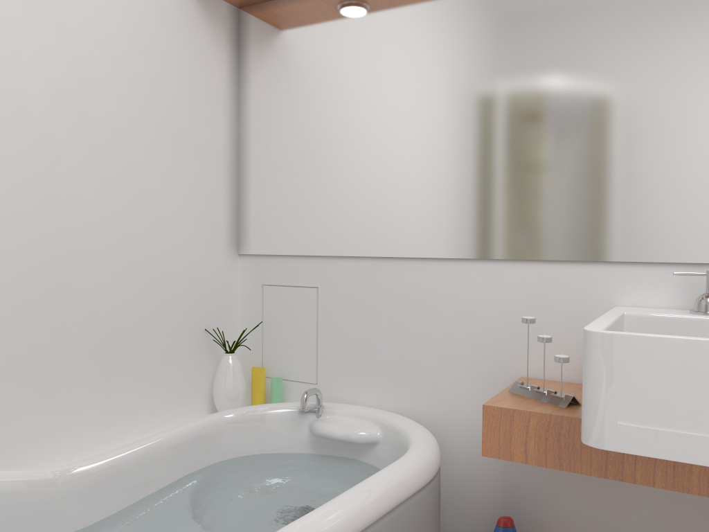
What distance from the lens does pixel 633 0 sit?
1577 millimetres

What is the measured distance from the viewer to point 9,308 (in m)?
1.50

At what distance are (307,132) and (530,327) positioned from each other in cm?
97

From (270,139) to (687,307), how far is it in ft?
4.59

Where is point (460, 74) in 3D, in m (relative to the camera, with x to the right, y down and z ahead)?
(0.31, -0.56, 1.81)

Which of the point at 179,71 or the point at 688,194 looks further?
the point at 179,71

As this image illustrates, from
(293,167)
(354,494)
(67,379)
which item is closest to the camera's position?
(354,494)

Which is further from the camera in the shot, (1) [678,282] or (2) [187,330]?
(2) [187,330]

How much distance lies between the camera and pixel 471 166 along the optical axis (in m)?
1.80

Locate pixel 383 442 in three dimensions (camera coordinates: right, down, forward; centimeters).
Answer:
(9, 52, 180)

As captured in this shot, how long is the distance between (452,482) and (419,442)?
0.35 meters

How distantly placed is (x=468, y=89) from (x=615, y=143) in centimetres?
44

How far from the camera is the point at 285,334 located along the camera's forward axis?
84.8 inches

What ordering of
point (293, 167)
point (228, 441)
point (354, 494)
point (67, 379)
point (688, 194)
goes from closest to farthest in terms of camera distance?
point (354, 494) < point (688, 194) < point (67, 379) < point (228, 441) < point (293, 167)

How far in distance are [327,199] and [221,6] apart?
78 cm

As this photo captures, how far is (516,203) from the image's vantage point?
1738mm

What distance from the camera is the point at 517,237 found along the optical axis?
5.70ft

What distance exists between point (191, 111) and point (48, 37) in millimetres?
516

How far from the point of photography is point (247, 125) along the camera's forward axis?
2204 mm

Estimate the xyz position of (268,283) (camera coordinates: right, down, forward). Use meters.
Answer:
(-0.30, 0.06, 2.19)

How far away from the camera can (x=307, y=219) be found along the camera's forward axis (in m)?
2.09

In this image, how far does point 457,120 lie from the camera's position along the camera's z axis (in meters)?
1.82

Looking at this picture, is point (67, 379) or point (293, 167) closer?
point (67, 379)
